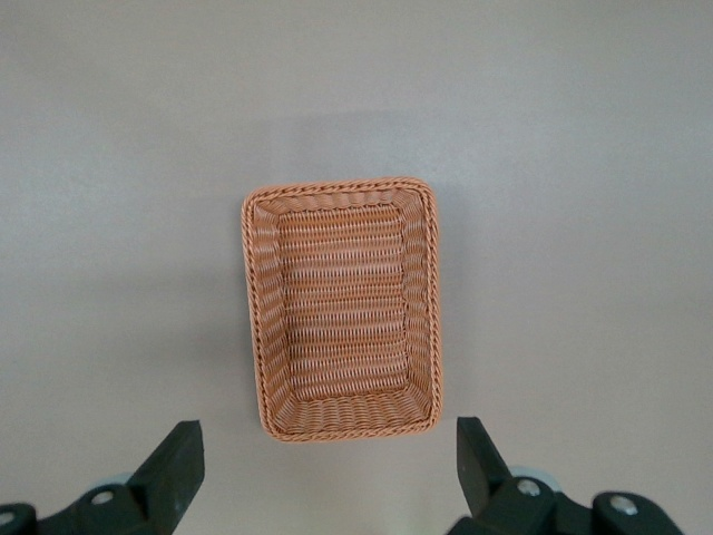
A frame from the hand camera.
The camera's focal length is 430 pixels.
Question: What depth does the camera see the spot at pixel (354, 439) at?
A) 0.626 m
B) 0.351 m
C) 1.119 m
Answer: A

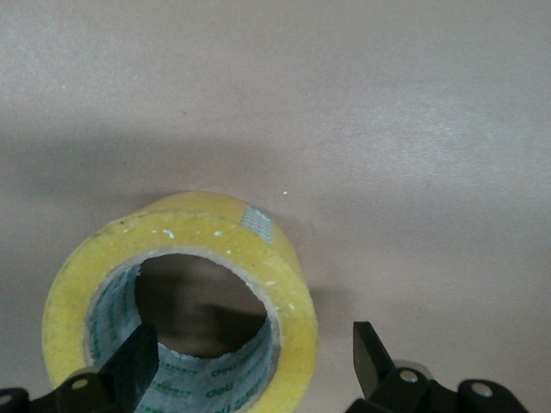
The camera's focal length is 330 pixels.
Question: What depth does the camera see the spot at pixel (214, 210) at?
A) 0.263 m
B) 0.554 m
C) 0.059 m
D) 0.125 m
Answer: D

